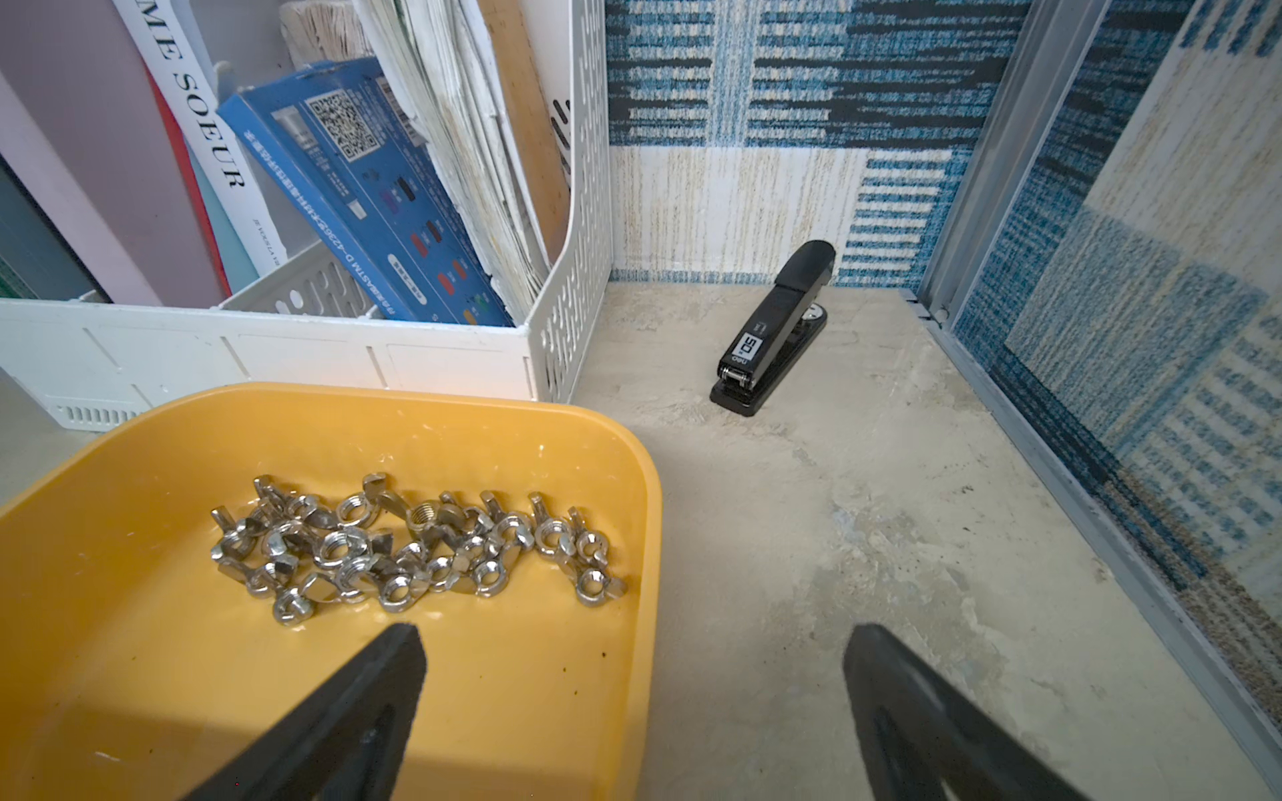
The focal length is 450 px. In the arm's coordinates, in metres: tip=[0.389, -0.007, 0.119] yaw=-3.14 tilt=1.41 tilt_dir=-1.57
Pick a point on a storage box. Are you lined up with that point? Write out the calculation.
Storage box: at (153, 669)
Going straight down, the gripper lands at: (634, 722)
Error right in the image: about -0.202 m
Error up in the image: about 0.040 m
Image right, in the arm's axes = (cos(yaw), sin(yaw)) = (cos(-3.14), sin(-3.14)) = (-1.000, -0.002)
Image up, in the arm's axes = (-sin(yaw), cos(yaw)) = (0.002, -1.000)
Move = error right * image right + error up * image up = -0.202 * (-1.000, -0.002) + 0.040 * (0.002, -1.000) = (0.202, -0.040) m
Goal = tip + move = (0.389, -0.007) + (0.202, -0.040) = (0.591, -0.047) m
Length of the move = sqrt(0.202^2 + (-0.040)^2) = 0.206 m
Lined up (within 0.02 m)? 0.206 >= 0.02, so no
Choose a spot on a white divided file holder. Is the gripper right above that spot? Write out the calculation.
White divided file holder: at (100, 360)
Going straight down, the gripper lands at: (634, 722)
Error right in the image: about -0.297 m
Error up in the image: about 0.162 m
Image right, in the arm's axes = (cos(yaw), sin(yaw)) = (cos(-3.14), sin(-3.14)) = (-1.000, -0.002)
Image up, in the arm's axes = (-sin(yaw), cos(yaw)) = (0.002, -1.000)
Move = error right * image right + error up * image up = -0.297 * (-1.000, -0.002) + 0.162 * (0.002, -1.000) = (0.297, -0.161) m
Goal = tip + move = (0.389, -0.007) + (0.297, -0.161) = (0.686, -0.168) m
Length of the move = sqrt(0.297^2 + (-0.161)^2) = 0.338 m
Lined up (within 0.02 m)? 0.338 >= 0.02, so no
